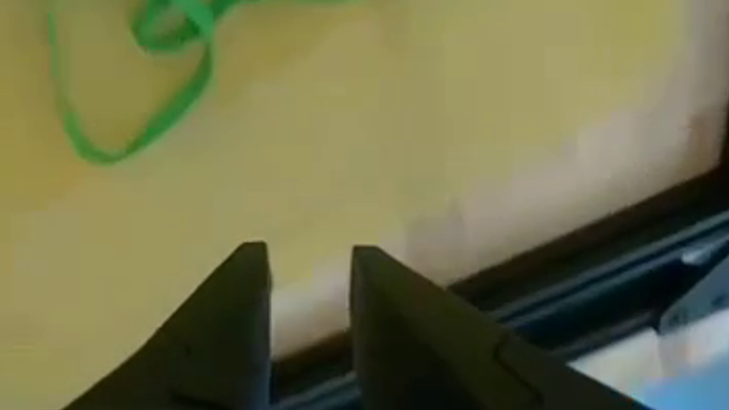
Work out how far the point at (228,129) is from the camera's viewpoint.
206mm.
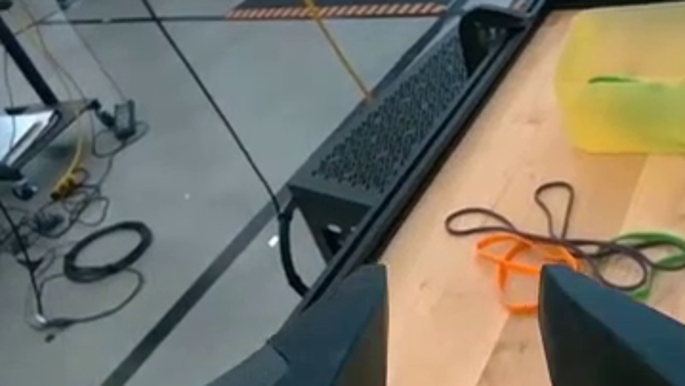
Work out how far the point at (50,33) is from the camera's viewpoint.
3881mm.
